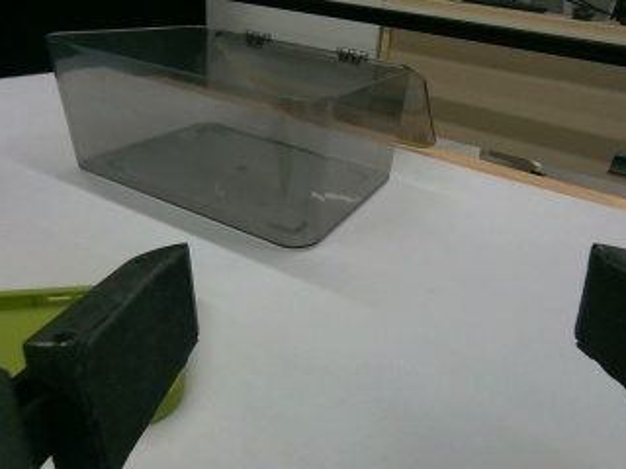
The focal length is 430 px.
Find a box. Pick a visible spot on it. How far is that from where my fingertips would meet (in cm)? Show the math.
Where the fingertips would meet: pixel (381, 258), depth ≈ 11.2 cm
Box: pixel (239, 124), depth ≈ 24.8 cm
Ahead = object depth - fingertip depth = 24.8 - 11.2 = 13.6 cm
Right of the fingertips ≈ -7.2 cm
Down from the fingertips ≈ -7.1 cm
Total distance = √(ahead² + right² + down²) = √(13.6² + (-7.2)² + (-7.1)²) = 16.9 cm
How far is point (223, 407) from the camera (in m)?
0.173
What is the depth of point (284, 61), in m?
0.401
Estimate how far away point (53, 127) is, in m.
0.409
